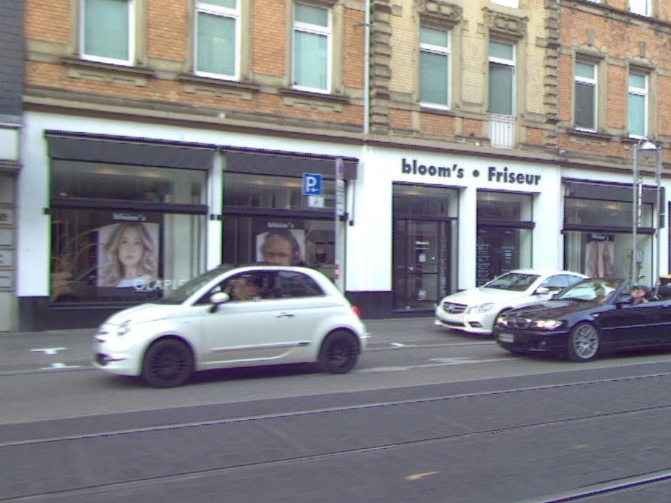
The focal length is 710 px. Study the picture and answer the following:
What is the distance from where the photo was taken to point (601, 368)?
905 cm

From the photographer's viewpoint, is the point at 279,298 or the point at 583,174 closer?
the point at 279,298

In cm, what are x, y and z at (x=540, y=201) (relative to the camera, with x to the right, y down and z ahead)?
(588, -138, 1986)

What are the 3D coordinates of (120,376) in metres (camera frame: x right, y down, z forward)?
(-2.75, 1.55, 9.57)

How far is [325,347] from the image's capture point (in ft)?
32.5

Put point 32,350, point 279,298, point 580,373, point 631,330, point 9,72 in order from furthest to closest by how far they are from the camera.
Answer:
point 9,72, point 32,350, point 631,330, point 279,298, point 580,373

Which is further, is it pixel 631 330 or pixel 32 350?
pixel 32 350

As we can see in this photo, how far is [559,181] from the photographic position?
20430mm

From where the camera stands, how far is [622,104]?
70.5ft

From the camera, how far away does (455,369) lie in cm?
958

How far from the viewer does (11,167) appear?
14.4m

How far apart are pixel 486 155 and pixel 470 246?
2.44 meters

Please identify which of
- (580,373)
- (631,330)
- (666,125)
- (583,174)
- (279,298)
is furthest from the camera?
(666,125)

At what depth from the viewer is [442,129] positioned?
1845 cm

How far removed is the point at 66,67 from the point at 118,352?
818 cm

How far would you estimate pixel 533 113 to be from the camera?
64.7 ft

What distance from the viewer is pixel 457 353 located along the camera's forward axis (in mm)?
11469

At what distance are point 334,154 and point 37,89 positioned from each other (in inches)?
231

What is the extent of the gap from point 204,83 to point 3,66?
385cm

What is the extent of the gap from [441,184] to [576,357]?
31.3 ft

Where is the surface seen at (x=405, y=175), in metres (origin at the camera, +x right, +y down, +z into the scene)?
(1.82, -1.85, 17.95)

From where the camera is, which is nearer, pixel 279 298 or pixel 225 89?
pixel 279 298

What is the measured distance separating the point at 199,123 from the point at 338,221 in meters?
4.08
